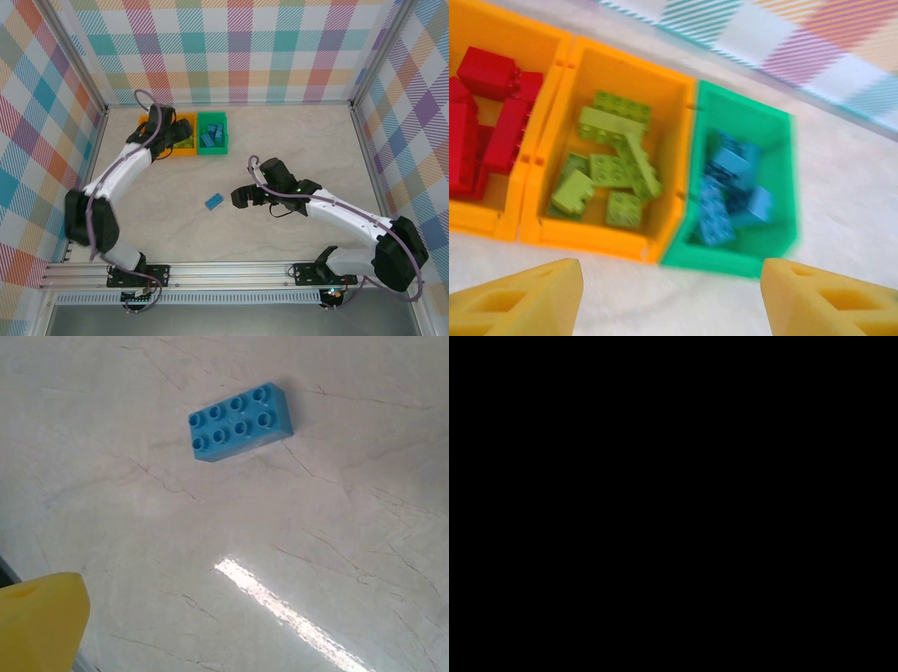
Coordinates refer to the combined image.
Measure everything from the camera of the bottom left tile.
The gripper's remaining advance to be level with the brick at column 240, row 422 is 5.6 inches.
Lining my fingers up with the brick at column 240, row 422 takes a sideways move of 0.7 inches left.
